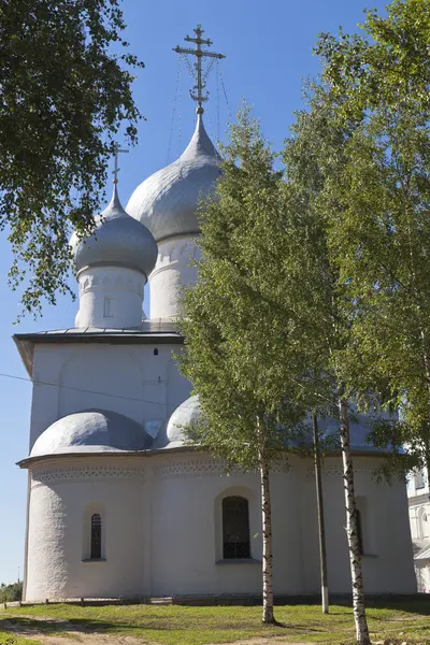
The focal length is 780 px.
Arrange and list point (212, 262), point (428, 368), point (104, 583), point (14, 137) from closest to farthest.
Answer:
point (14, 137)
point (428, 368)
point (212, 262)
point (104, 583)

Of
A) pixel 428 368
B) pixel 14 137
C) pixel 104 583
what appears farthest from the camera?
pixel 104 583

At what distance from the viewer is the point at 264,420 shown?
15992 mm

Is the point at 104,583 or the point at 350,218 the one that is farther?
the point at 104,583

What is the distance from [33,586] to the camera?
65.8 ft

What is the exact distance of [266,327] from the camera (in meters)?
13.3

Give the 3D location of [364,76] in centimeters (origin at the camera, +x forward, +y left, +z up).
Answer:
(1010, -193, 317)

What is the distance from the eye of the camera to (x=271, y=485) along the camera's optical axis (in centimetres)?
2002

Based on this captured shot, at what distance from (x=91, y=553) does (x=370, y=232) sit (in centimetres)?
1252

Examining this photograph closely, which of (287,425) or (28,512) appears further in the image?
(28,512)

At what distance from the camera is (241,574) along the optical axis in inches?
749

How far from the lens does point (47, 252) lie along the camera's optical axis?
11133 millimetres

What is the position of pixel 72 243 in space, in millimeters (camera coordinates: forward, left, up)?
(27359, 4974, 2759)

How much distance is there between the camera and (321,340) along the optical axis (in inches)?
504

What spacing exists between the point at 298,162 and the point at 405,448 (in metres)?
7.29

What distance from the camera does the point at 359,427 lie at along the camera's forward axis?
21.3 m

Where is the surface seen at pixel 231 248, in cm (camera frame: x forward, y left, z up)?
(1602, -34, 151)

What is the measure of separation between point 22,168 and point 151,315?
1832 cm

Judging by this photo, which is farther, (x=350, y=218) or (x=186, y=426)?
(x=186, y=426)

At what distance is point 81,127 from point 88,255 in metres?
16.5

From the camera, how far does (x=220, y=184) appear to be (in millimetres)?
16672

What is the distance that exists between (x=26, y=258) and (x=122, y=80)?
291cm

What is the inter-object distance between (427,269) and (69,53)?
18.7 ft
